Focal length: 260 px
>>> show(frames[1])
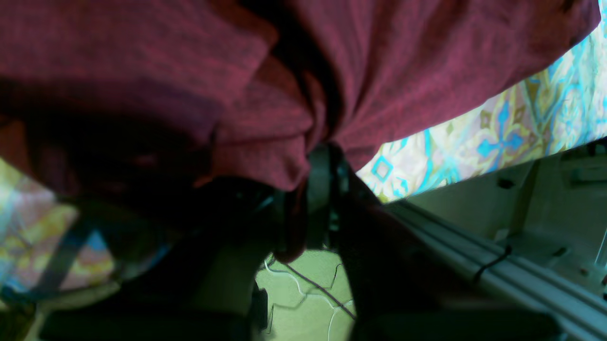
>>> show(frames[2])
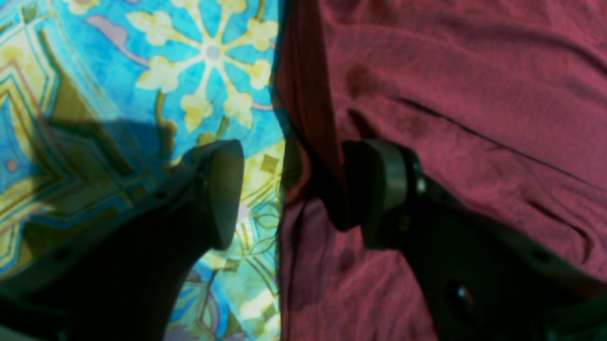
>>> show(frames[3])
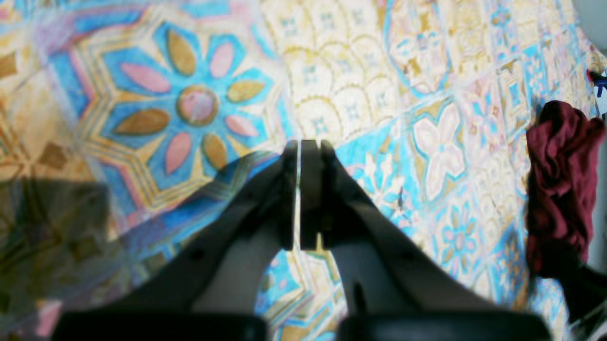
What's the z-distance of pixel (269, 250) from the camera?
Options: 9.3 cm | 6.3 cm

9.3 cm

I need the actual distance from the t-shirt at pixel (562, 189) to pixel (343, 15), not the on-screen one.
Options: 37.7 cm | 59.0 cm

37.7 cm

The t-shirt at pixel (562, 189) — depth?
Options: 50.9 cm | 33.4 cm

33.4 cm

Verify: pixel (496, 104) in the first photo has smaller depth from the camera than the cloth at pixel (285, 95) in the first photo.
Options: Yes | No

No

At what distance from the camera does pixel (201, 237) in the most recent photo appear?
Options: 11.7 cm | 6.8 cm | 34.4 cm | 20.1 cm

6.8 cm

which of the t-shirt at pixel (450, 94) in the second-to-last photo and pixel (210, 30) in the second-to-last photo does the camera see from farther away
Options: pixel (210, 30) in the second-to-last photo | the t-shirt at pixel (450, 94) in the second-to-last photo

the t-shirt at pixel (450, 94) in the second-to-last photo

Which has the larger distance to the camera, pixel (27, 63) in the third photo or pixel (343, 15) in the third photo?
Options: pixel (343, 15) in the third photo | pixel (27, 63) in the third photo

pixel (343, 15) in the third photo

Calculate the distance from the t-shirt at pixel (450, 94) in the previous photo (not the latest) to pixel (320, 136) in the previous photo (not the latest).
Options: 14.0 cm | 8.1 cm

8.1 cm

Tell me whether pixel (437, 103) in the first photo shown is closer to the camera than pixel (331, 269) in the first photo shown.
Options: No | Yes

Yes

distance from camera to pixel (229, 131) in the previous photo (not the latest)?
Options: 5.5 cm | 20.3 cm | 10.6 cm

10.6 cm

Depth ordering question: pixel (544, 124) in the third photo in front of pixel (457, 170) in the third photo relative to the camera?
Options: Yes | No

No

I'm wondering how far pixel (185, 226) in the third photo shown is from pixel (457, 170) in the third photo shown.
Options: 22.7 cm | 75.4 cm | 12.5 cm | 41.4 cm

22.7 cm

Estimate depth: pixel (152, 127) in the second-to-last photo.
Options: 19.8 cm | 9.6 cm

9.6 cm

